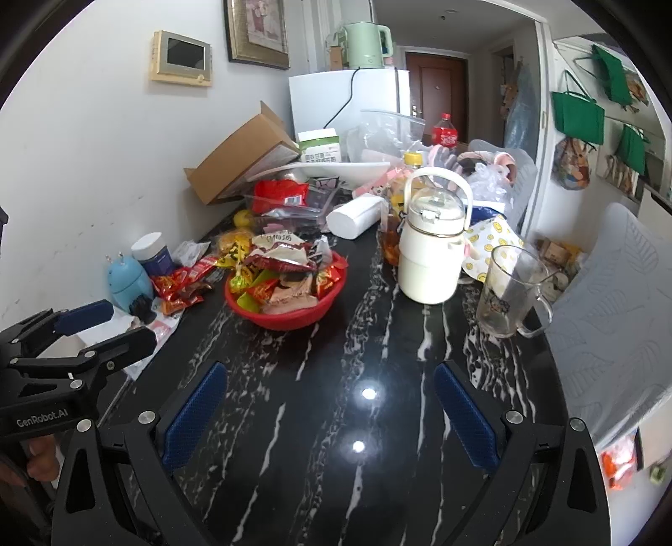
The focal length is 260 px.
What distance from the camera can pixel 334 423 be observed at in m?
0.250

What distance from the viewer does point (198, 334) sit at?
364 millimetres

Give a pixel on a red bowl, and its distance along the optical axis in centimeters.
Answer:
[290,321], 32.2 centimeters

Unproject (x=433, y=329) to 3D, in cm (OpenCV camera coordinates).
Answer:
(14.5, 5.9, 34.1)

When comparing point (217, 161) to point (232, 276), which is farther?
point (217, 161)

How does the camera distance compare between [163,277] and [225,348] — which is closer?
[225,348]

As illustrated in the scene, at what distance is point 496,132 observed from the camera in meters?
2.122

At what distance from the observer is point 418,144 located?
22.98 inches

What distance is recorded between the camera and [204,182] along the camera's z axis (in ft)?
1.662

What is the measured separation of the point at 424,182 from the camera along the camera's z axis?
0.325m

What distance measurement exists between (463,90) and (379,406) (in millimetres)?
4052

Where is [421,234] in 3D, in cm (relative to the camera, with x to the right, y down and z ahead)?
(11.6, -6.8, 31.3)

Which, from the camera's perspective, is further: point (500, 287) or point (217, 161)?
point (217, 161)

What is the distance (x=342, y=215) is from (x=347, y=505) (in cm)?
49.3

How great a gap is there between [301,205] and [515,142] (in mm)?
1965

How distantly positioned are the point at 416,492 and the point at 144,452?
0.240 m

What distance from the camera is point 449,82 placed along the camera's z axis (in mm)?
2479

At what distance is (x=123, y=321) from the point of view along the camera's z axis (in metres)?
0.343
